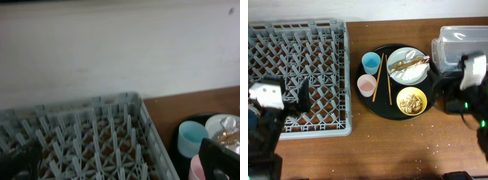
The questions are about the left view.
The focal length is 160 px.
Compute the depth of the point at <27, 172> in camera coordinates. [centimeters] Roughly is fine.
around 8cm
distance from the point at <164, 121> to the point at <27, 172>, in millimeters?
around 555mm
